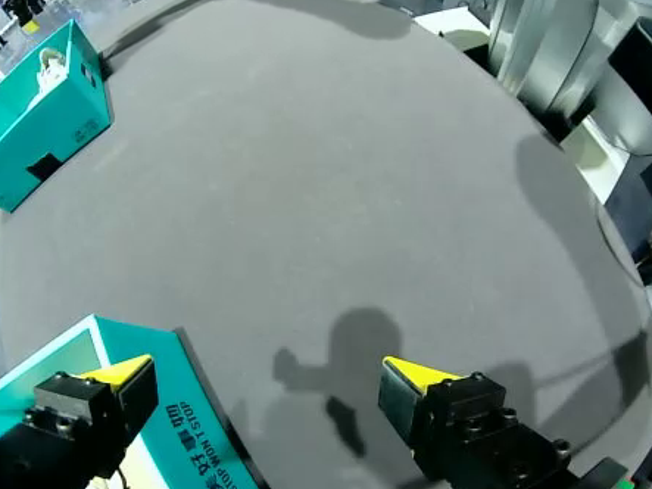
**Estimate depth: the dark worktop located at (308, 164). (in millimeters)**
About 378 millimeters

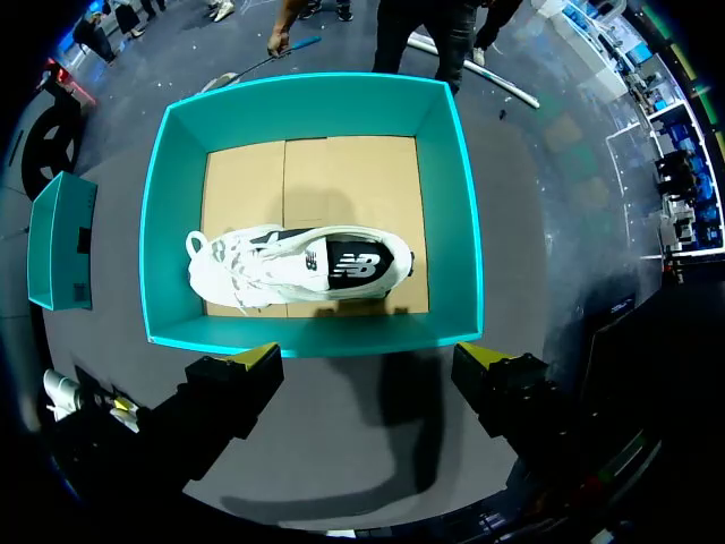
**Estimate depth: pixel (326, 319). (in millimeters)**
About 319 millimeters

